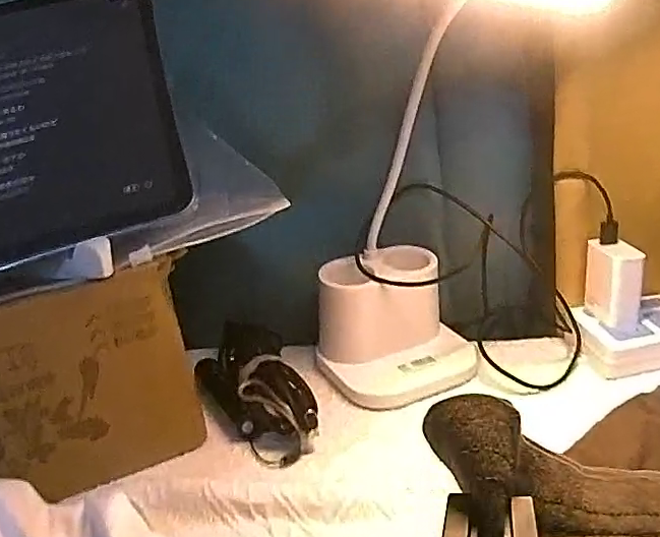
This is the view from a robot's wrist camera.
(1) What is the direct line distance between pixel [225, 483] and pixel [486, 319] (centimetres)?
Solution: 25.0 cm.
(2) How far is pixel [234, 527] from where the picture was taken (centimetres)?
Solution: 31.3 cm.
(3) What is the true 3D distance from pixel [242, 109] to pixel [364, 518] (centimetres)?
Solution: 26.3 cm.
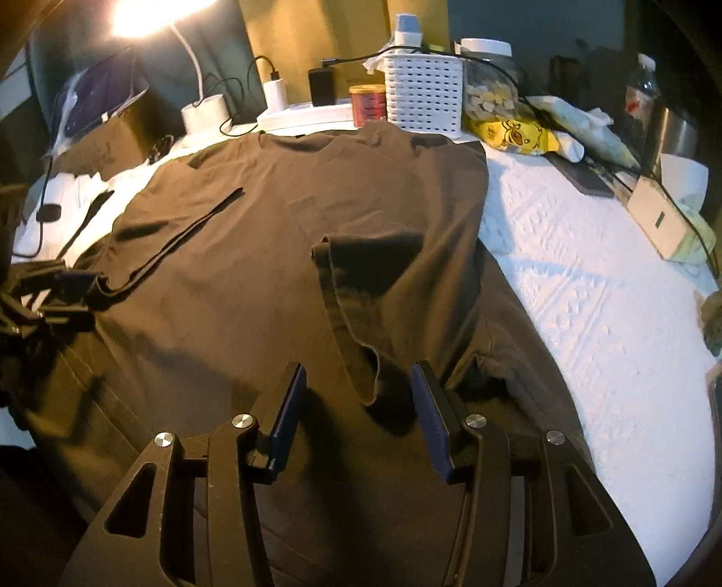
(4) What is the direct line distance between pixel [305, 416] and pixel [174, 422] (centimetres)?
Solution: 7.6 cm.
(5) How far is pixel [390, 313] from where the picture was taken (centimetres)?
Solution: 14.5 cm.
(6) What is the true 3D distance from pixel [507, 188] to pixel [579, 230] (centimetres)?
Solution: 8.0 cm.
